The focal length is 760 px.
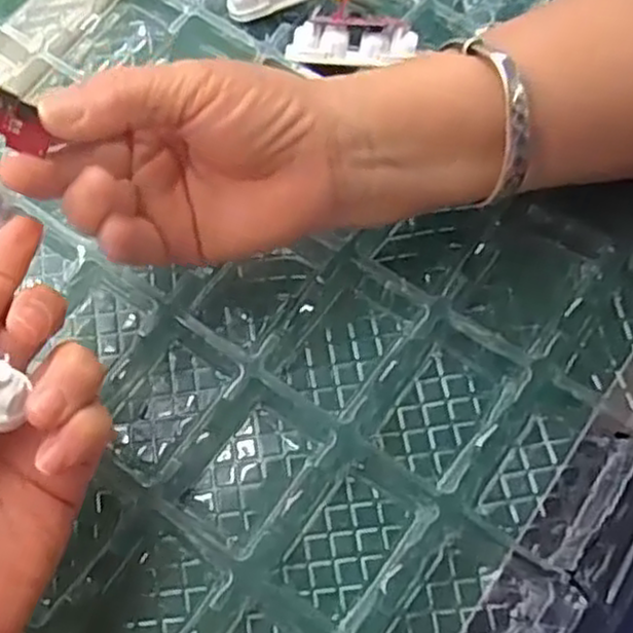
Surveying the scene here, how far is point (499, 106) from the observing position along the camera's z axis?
29.4cm

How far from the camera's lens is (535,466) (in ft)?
1.02

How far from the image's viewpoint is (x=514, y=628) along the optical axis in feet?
0.94

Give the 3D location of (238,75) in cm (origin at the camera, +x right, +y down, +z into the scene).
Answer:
(-2.8, -8.4, 26.4)

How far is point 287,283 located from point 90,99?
4.96 inches

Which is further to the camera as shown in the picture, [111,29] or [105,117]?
[111,29]

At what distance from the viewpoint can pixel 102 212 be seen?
9.67 inches

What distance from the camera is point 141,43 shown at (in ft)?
1.25

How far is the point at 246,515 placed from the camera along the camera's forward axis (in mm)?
299

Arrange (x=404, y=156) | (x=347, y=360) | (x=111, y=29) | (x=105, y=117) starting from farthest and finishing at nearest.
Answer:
(x=111, y=29), (x=347, y=360), (x=404, y=156), (x=105, y=117)

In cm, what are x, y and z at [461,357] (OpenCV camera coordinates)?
(5.7, 1.7, 33.0)

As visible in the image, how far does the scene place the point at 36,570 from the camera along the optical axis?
0.23 m

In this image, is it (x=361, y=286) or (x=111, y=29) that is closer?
(x=361, y=286)

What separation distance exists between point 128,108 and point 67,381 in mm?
93

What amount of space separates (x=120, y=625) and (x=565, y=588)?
0.16m

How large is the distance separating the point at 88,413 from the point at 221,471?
83mm

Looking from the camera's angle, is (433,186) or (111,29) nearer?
(433,186)

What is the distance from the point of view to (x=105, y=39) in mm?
378

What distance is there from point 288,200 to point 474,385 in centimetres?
11.0

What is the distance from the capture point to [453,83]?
0.955 ft

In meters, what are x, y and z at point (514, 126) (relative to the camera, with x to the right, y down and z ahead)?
(0.068, -0.068, 0.289)

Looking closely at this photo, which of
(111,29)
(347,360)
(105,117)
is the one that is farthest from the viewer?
(111,29)

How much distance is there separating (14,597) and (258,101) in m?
0.18
